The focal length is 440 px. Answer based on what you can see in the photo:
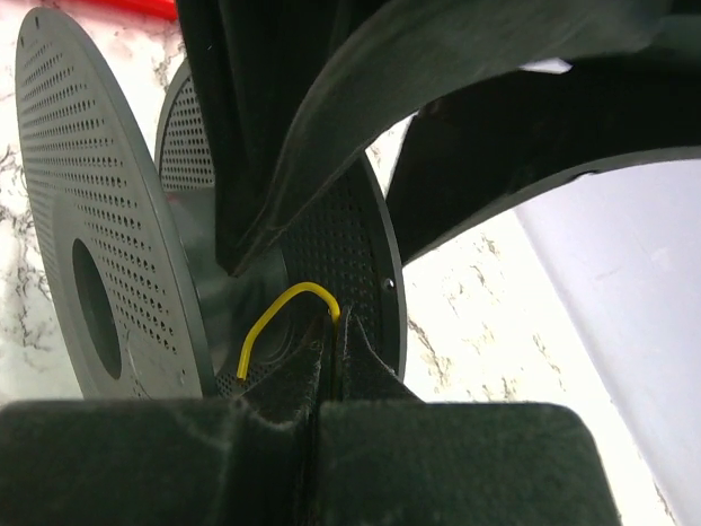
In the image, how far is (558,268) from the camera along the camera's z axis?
541 mm

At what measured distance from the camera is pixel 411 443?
1.27 inches

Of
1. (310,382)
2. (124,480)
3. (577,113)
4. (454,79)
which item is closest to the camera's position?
(124,480)

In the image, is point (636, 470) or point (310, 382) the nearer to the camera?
point (310, 382)

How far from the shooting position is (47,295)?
0.831 feet

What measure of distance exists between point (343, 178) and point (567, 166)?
0.209 feet

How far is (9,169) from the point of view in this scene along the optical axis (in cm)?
27.6

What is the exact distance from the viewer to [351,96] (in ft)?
0.23

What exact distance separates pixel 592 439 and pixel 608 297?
1.771ft

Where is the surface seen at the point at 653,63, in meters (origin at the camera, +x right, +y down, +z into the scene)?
(0.066, -0.044, 0.095)

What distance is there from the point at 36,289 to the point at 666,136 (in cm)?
29.7

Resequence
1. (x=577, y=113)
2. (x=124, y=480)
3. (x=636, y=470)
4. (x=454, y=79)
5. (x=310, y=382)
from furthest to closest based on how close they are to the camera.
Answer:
1. (x=636, y=470)
2. (x=577, y=113)
3. (x=310, y=382)
4. (x=454, y=79)
5. (x=124, y=480)

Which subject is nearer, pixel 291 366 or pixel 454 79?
pixel 454 79

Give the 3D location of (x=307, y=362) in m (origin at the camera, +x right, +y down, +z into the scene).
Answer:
(-0.010, 0.023, 0.100)

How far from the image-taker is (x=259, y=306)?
0.16 metres

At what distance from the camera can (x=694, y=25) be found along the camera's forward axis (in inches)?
2.79

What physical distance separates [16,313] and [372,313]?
214 mm

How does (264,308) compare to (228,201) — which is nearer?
(228,201)

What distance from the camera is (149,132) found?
0.34 metres

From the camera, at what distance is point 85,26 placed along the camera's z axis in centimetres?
36.1

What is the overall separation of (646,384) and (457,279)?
24.4 centimetres

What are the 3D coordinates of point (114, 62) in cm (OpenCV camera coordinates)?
(-19.1, -16.2, 35.9)

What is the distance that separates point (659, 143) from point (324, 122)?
0.08m
